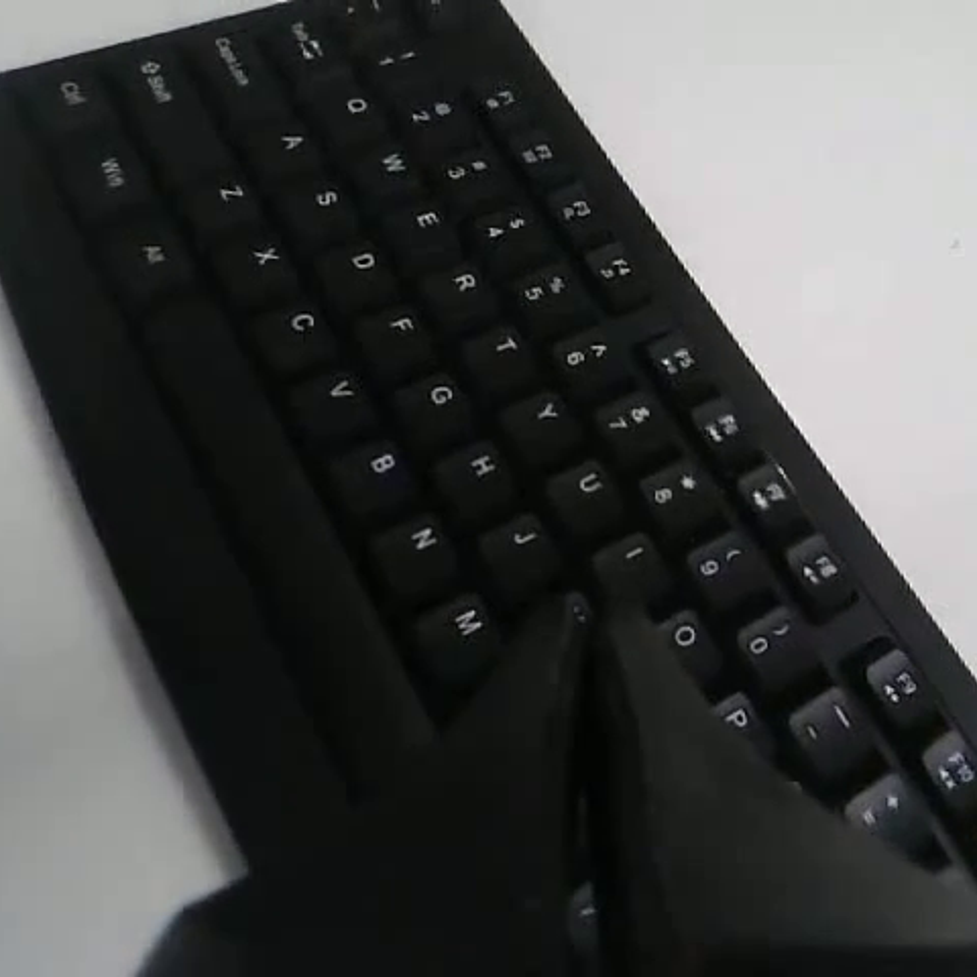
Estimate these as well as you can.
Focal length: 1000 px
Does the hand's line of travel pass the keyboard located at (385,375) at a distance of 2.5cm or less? no
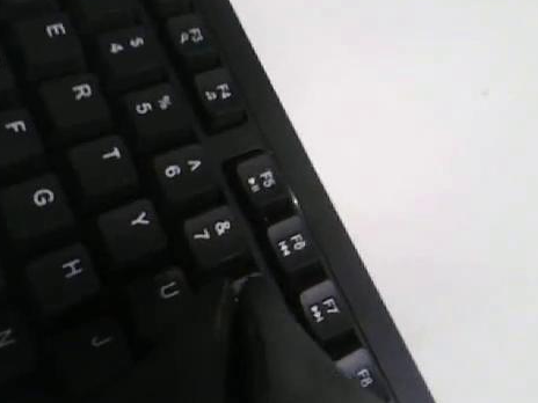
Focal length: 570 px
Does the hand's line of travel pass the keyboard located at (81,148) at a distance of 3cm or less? no
